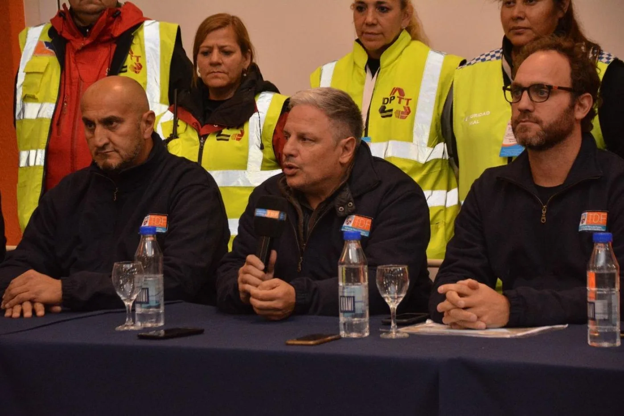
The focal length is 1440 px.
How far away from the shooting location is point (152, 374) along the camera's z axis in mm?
4079

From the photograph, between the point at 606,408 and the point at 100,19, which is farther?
the point at 100,19

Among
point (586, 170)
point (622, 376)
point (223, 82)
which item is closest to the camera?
point (622, 376)

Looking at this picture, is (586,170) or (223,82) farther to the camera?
(223,82)

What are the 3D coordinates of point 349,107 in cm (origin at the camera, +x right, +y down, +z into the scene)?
(16, -42, 602)

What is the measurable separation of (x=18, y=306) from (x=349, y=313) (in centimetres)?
158

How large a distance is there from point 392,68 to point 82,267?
8.25 ft

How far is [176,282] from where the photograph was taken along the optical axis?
5766 mm

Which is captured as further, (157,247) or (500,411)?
(157,247)

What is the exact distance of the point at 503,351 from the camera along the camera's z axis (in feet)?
12.1

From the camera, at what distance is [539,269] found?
522cm

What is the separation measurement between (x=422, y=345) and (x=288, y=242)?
1963 mm

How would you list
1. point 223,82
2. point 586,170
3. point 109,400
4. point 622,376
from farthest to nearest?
point 223,82
point 586,170
point 109,400
point 622,376

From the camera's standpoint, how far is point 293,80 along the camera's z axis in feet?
35.7

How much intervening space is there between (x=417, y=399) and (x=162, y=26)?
5555mm

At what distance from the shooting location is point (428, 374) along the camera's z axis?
3.58 metres

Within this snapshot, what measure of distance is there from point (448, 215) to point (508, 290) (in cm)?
300

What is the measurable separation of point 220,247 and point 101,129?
0.76m

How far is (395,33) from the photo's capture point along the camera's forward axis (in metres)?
8.08

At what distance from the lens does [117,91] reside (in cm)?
651

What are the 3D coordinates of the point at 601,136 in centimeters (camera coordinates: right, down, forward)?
(130, -32, 646)

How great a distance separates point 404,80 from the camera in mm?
7974

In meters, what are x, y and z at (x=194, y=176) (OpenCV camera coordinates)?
(-0.53, -0.14, 6.43)
